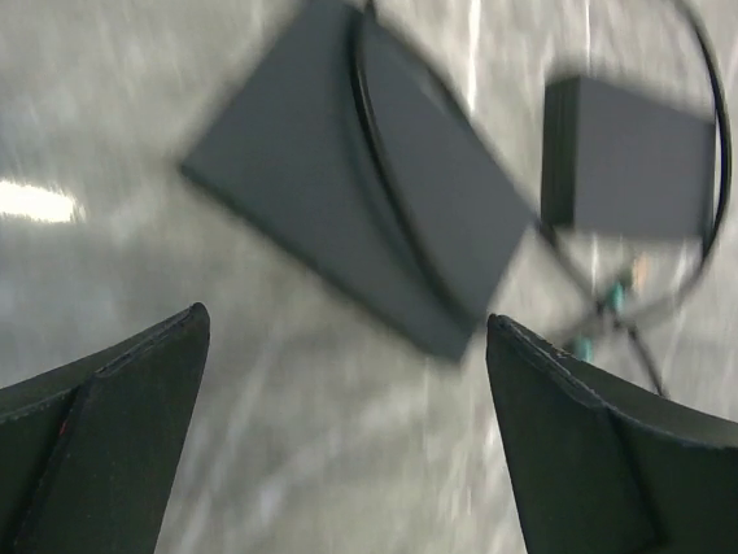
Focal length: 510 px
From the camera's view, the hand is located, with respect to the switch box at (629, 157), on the left.
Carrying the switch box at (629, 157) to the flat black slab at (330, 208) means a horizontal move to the left in the frame.
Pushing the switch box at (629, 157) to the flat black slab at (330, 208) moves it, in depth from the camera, closer
